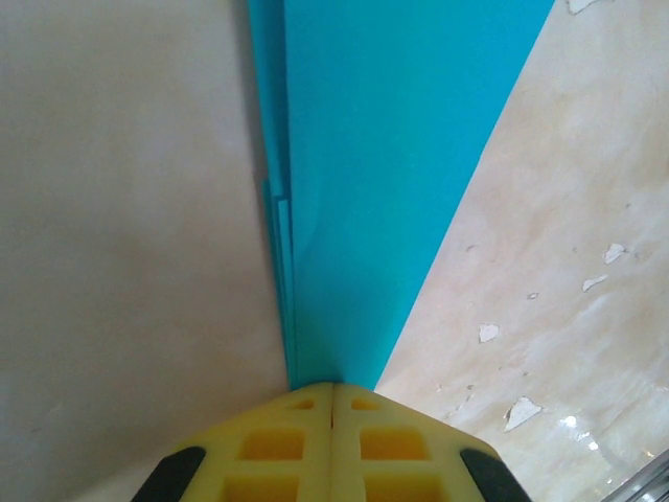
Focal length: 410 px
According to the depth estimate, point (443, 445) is 6.6 cm from the camera.
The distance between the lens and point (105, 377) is 7.0 cm.
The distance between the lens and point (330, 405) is 8.0 cm.
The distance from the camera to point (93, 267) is 6.3 cm.
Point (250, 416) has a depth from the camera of 7.5 cm.
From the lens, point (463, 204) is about 8.8 cm away.
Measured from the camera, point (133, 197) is 6.1 cm away.
